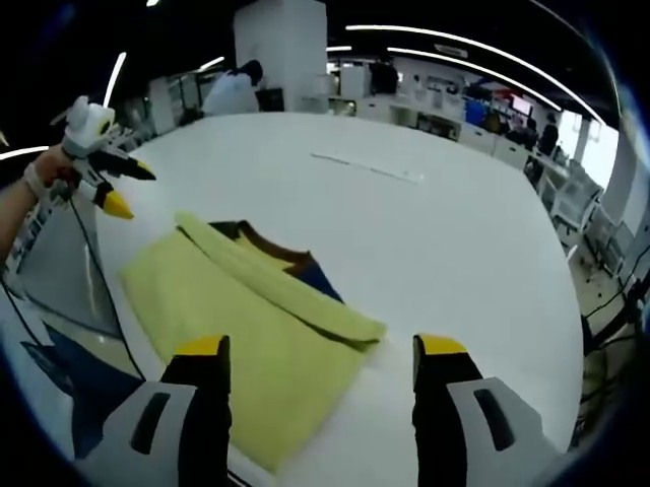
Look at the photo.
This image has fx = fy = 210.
How far from the camera would you say the strip at pixel column 369, row 169 is (cm)? A rough figure will do.
Answer: 48 centimeters
How far is it from the strip at pixel column 369, row 169 over to point column 278, row 145 (cm)? A rough figure will do.
Answer: 33 centimeters
Estimate the camera's range to the garment at pixel column 239, row 319. In cm, please. A rough figure will do.
Answer: 21 centimeters
Point column 281, row 182 is how far from the camera (cm)? A rough figure will do.
Answer: 44 centimeters
